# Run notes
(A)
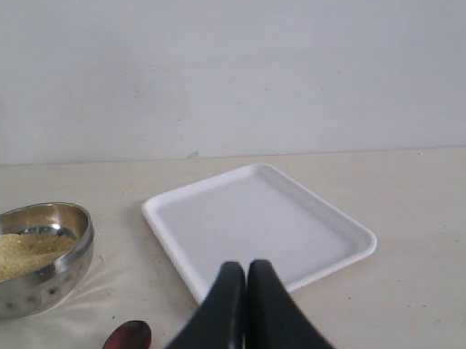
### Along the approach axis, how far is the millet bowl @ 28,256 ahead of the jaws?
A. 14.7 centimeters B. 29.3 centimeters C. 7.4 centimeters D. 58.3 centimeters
B

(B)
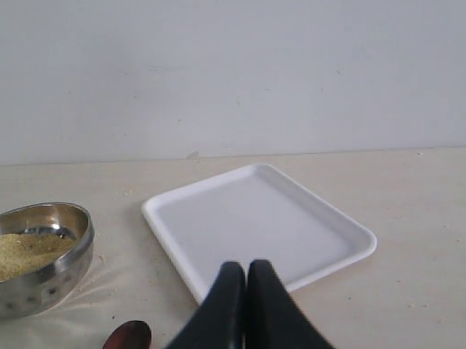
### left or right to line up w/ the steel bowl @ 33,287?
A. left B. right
A

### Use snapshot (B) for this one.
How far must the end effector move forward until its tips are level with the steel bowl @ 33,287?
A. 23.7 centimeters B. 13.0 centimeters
A

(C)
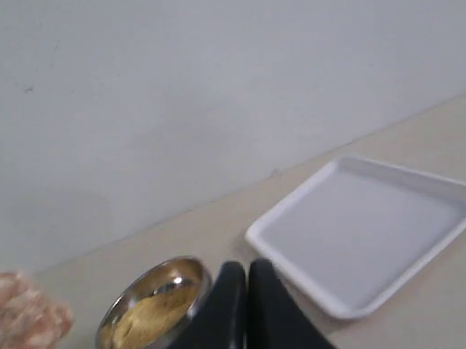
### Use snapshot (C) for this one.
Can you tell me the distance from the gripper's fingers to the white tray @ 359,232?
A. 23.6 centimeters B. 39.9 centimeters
B

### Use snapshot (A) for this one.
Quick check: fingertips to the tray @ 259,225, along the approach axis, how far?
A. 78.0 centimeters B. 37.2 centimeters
B

